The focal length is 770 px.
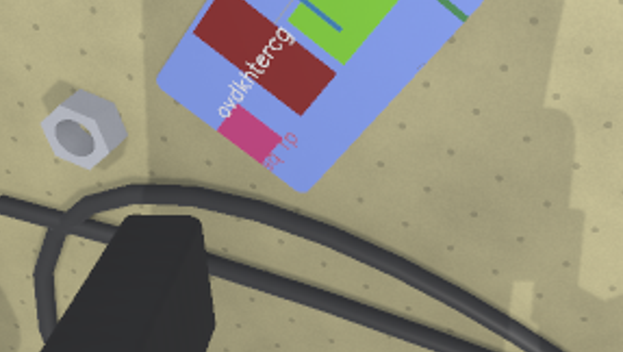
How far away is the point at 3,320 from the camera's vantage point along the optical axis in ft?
1.05

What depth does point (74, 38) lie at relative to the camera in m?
0.23

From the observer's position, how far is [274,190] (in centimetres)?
23.5

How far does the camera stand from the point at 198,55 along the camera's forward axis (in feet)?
0.71

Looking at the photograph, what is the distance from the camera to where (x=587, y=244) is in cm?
20.8

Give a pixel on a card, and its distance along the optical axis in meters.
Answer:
[315, 24], 0.197 meters

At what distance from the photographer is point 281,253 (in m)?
0.25

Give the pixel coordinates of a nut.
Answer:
(77, 137)
